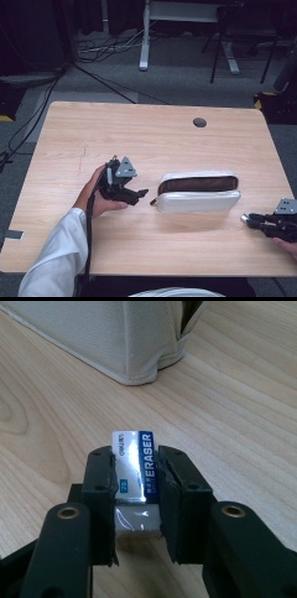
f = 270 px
Tell me the distance from the viewpoint to point column 102, row 443. Report lengths in millimeters. Answer in JSON.

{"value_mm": 126}

Tell me the distance from the viewpoint to point column 277, row 344. Report lengths in millimeters. Answer in JSON.

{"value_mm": 164}

Tell me the distance from the viewpoint to the small eraser at column 135, row 464. Report lengths in millimeters. Answer in JSON.

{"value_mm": 91}

Tell me the distance from the viewpoint to point column 184, row 483. Report lengths in millimeters. Answer in JSON.

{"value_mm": 73}

Tell me the distance from the viewpoint to point column 142, row 458. Report lengths in millimeters. Answer in JSON.

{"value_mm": 92}

